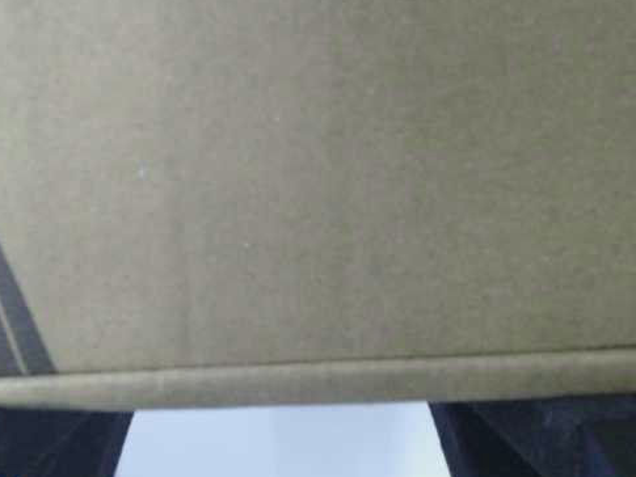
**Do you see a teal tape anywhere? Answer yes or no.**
No.

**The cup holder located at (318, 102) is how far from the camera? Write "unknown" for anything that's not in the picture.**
unknown

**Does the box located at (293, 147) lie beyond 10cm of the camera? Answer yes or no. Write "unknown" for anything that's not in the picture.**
No.

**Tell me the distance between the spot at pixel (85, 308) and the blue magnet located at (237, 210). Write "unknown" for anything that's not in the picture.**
unknown

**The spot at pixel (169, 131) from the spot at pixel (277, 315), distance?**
2.3cm.

